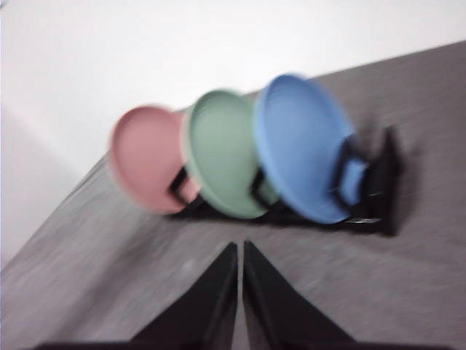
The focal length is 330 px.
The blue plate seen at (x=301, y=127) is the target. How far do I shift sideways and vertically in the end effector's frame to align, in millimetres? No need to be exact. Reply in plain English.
In gripper coordinates, pointing the fingers straight at the blue plate seen at (x=301, y=127) calls for a shift of 85 mm right and 30 mm down.
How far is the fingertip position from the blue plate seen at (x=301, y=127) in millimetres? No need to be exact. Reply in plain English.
The separation between the fingertips and the blue plate seen at (x=301, y=127) measures 345 mm.
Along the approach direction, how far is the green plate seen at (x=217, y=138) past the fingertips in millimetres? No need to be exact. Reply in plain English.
Counting only the direction the gripper points, the green plate seen at (x=217, y=138) is ahead of the jaw tips by 361 mm.
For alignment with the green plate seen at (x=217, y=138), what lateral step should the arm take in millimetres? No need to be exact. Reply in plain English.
The lateral move that lines the hand up with the green plate seen at (x=217, y=138) is 32 mm left.
